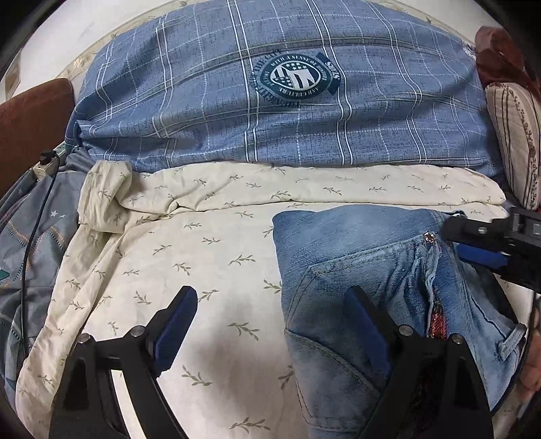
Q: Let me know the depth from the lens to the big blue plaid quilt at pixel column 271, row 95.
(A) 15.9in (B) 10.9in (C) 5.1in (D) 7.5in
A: (B) 10.9in
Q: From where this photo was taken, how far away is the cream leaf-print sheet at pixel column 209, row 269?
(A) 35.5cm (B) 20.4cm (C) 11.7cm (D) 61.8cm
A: (B) 20.4cm
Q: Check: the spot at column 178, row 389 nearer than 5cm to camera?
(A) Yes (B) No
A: (B) No
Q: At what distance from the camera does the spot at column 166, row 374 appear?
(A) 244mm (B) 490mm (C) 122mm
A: (C) 122mm
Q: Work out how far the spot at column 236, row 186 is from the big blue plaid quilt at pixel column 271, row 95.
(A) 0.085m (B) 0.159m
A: (B) 0.159m
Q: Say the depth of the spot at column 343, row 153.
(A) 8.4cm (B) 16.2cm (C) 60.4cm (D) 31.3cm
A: (D) 31.3cm
